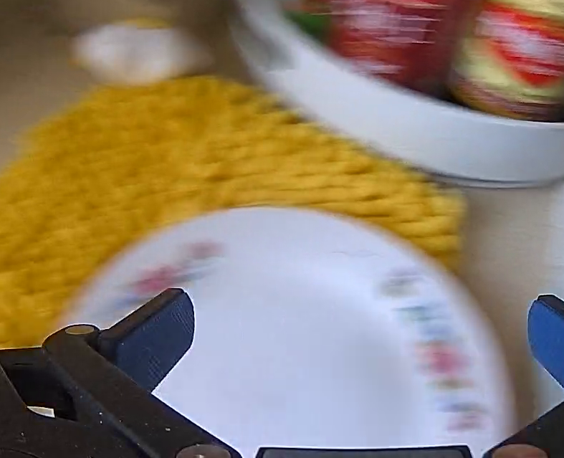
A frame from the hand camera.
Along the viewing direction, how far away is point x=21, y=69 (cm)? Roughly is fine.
33 cm.
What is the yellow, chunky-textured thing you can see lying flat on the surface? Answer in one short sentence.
It looks like a woven mat.
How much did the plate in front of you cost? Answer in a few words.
Can't tell from the photo.
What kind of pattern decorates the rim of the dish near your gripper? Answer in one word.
Floral
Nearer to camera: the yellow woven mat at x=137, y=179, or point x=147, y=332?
Point x=147, y=332.
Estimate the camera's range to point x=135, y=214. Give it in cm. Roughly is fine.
25 cm.
